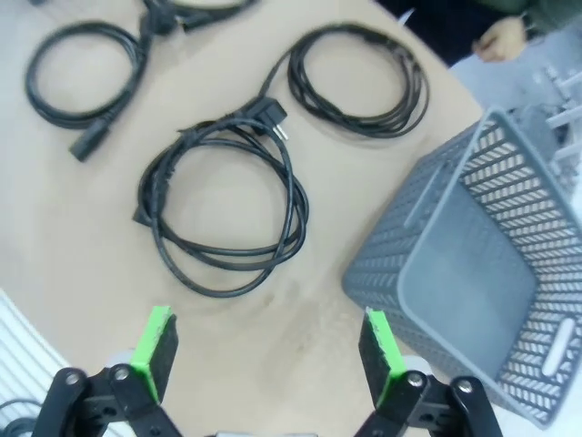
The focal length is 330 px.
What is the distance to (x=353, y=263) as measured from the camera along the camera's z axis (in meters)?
0.330

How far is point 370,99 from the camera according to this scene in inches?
14.54

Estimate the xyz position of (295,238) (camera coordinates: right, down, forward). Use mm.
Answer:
(4, 13, 322)

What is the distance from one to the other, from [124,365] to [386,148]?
348mm

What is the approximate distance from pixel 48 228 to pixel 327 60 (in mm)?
362

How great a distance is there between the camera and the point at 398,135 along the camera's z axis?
13.91 inches

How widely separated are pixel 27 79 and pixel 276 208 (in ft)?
1.081

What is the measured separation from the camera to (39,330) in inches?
9.97

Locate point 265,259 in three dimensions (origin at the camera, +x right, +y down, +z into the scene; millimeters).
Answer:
(-25, 32, 318)

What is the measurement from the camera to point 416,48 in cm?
40.2

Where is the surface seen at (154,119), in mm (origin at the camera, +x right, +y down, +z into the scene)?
(-140, -109, 307)

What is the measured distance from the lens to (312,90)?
33.3 centimetres

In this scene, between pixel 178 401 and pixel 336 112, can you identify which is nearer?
pixel 178 401

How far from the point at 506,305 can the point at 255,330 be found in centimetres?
34.0

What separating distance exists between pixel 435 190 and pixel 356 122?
0.130 m

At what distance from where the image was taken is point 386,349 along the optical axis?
0.103 meters

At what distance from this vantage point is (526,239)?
0.366 m

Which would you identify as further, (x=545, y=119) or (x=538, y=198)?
(x=545, y=119)

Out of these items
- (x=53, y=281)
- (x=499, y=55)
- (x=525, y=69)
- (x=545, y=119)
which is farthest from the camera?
(x=525, y=69)

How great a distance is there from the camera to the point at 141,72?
0.973ft

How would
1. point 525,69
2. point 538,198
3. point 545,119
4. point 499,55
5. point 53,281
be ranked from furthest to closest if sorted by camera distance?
point 525,69 > point 545,119 > point 499,55 > point 538,198 > point 53,281

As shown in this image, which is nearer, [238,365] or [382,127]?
[238,365]

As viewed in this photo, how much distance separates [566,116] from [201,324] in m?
1.909
